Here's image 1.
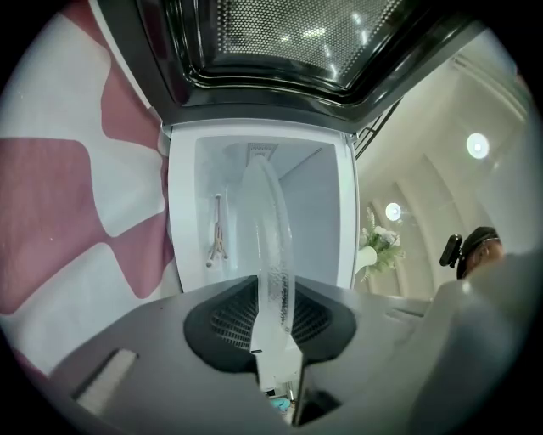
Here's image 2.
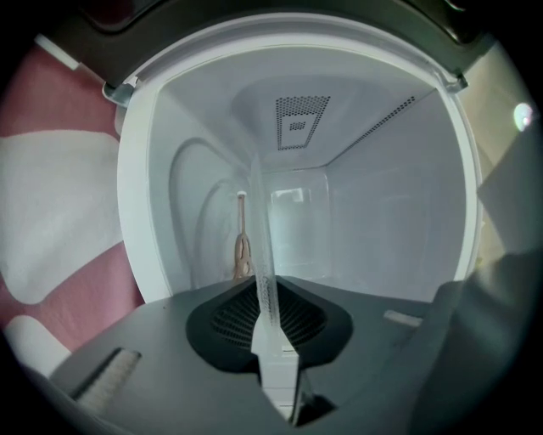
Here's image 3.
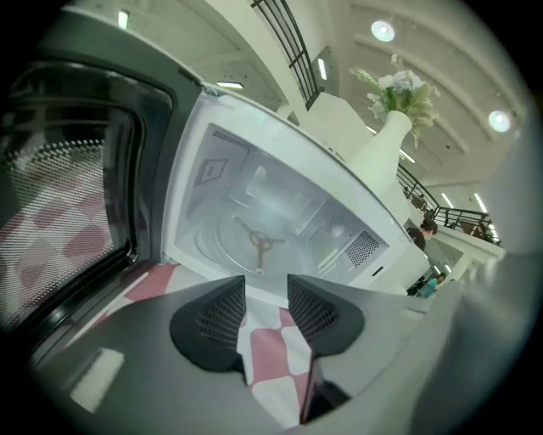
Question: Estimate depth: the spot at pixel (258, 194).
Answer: 0.405 meters

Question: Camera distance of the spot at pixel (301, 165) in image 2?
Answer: 0.265 meters

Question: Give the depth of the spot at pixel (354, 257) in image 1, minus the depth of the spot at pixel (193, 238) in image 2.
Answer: 0.090 meters

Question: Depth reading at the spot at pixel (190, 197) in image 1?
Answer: 0.119 meters

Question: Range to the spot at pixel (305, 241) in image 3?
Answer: 0.374 meters

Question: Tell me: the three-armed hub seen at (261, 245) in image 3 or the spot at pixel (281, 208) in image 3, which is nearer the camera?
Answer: The three-armed hub seen at (261, 245) in image 3

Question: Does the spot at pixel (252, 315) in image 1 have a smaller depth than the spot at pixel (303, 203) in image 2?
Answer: Yes

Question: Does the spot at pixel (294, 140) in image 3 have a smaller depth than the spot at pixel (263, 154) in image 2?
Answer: Yes

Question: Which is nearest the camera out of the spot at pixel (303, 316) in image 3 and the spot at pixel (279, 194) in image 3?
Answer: The spot at pixel (303, 316) in image 3

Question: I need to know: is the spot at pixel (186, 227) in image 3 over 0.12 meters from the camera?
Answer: Yes

